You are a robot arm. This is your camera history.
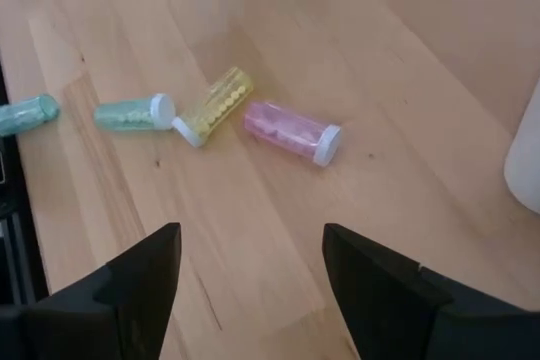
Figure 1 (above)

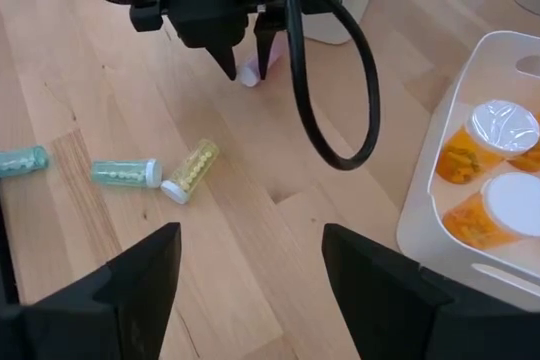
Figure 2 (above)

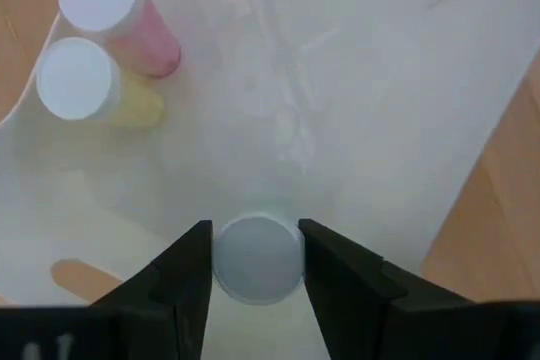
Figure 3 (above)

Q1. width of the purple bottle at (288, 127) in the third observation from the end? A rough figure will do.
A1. Just about 23 mm.

